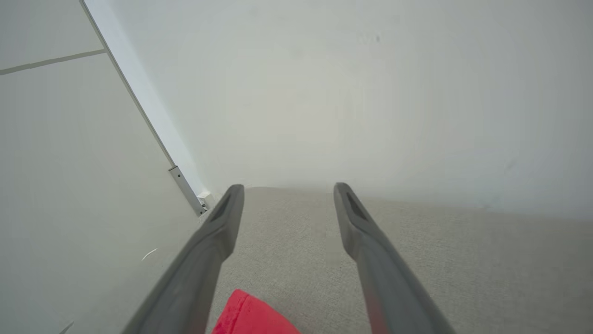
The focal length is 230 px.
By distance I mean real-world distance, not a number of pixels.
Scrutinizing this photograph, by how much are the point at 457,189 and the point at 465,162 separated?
0.058m

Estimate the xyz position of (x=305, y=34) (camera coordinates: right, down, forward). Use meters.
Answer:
(0.020, -0.311, 0.471)

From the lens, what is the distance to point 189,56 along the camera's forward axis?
711 mm

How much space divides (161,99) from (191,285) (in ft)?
3.514

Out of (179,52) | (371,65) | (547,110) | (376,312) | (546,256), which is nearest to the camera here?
(376,312)

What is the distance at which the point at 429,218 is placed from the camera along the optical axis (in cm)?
31.7

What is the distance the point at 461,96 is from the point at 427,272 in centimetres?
30.7

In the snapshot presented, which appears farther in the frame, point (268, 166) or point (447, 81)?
point (268, 166)

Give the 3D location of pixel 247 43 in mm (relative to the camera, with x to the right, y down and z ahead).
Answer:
(-122, -350, 565)

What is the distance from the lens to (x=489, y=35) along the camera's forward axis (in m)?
0.317

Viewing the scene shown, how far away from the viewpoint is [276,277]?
0.297 metres

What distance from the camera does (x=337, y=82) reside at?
1.583 ft

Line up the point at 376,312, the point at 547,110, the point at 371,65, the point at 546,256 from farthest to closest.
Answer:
the point at 371,65, the point at 547,110, the point at 546,256, the point at 376,312

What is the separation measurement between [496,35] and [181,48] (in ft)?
2.609

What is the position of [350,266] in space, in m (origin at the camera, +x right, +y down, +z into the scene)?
(0.066, 0.100, 0.277)

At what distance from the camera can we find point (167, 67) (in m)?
0.805

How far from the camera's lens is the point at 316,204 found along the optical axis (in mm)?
440

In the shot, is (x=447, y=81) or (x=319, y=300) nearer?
(x=319, y=300)

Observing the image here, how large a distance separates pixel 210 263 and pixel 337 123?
500 millimetres

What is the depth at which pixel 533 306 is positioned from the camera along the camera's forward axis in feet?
0.577

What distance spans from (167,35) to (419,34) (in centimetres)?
75.1

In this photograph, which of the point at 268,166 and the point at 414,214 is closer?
the point at 414,214

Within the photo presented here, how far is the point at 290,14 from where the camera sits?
46.9 centimetres
